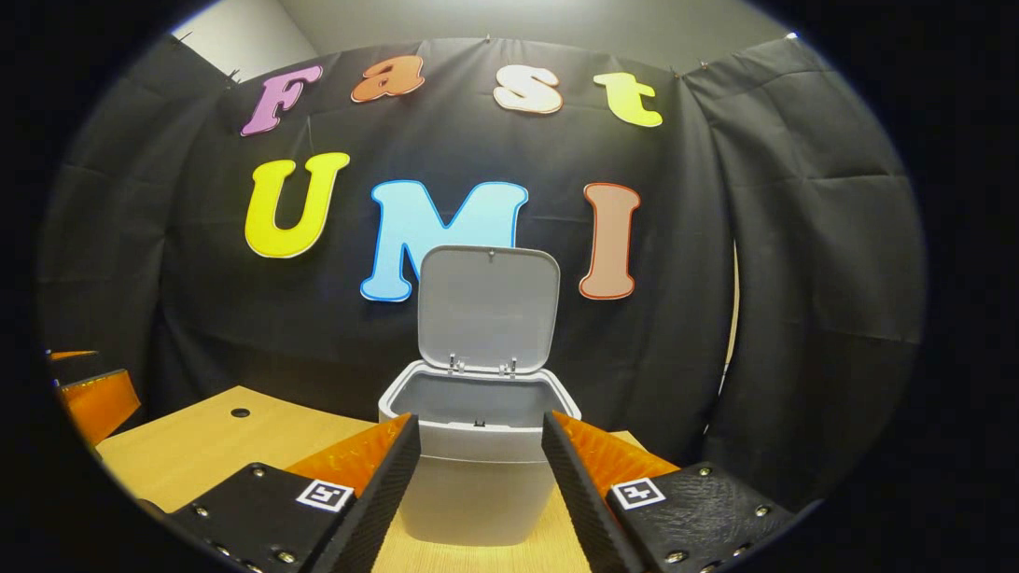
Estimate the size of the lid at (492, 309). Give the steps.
Actual span ≈ 19.2 cm
Edges: (418, 305), (555, 313)
Span in the image = √((555 - 418)² + (313 - 305)²) = 137 px
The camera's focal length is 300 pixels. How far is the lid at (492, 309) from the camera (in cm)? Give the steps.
Depth = focal length · actual span / span in the image = 300 · 19.2 / 137 = 42.0 cm
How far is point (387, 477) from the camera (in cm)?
8.8
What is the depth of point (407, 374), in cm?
35.5
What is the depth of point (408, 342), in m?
0.619
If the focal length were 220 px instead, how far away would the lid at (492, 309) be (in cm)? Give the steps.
Depth = focal length · actual span / span in the image = 220 · 19.2 / 137 = 30.8 cm
